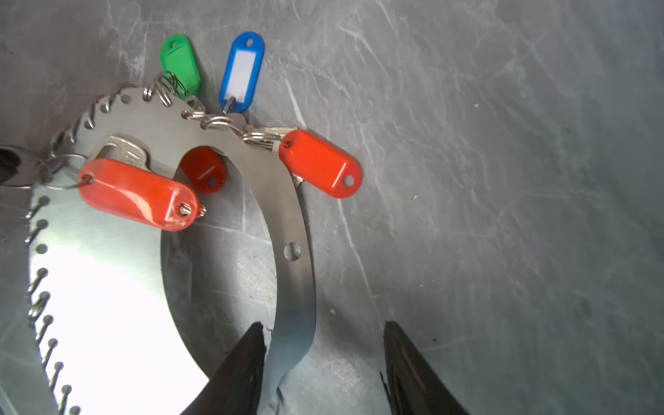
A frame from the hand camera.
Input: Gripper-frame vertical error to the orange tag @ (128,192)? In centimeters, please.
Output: up: 4.4 centimeters
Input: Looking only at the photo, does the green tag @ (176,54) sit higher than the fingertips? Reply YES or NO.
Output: YES
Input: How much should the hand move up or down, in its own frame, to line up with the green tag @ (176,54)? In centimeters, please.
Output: up: 9.9 centimeters
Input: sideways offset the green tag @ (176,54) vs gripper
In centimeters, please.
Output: left: 9.4 centimeters
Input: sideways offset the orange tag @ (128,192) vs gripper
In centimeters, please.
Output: left: 8.5 centimeters
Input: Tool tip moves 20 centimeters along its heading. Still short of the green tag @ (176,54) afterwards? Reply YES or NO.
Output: NO
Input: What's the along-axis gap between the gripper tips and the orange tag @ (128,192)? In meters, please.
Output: about 0.033 meters
